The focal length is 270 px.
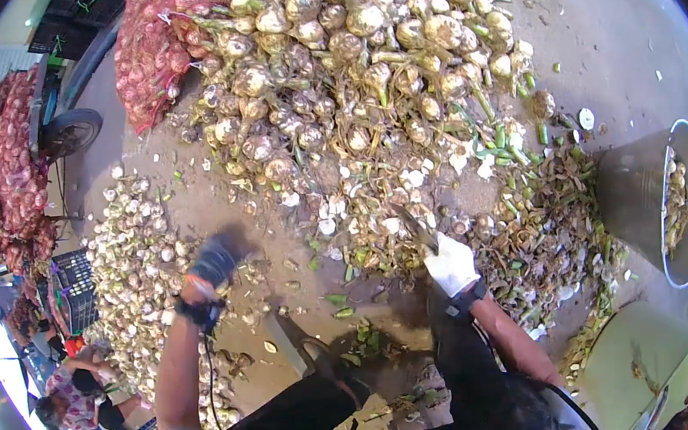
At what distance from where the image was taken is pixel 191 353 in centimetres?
31.7

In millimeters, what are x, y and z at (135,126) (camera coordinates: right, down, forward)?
(-719, -324, 674)

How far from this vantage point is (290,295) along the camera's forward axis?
0.67 metres

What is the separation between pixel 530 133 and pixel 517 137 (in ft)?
0.15

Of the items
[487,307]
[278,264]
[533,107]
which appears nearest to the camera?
[487,307]

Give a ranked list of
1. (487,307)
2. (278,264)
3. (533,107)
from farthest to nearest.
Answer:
(278,264) > (533,107) > (487,307)

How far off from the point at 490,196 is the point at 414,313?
12.93 inches

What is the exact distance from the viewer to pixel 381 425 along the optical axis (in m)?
0.64

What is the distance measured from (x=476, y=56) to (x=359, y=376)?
83.0cm

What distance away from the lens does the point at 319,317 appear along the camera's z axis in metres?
0.66

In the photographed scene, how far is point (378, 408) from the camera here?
64.3 centimetres

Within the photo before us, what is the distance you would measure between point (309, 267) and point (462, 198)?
39.2 cm

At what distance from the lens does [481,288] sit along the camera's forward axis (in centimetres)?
40.2

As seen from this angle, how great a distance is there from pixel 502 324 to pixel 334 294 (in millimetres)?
401

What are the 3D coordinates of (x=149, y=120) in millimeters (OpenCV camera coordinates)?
(-635, -324, 662)

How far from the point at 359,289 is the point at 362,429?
538mm

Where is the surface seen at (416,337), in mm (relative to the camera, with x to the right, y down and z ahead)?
(185, 306, 602)

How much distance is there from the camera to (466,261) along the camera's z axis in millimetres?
426

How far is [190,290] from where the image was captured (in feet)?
1.12

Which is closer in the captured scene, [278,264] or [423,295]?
[423,295]

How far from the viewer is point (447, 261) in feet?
1.39

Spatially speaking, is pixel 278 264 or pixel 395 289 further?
pixel 278 264
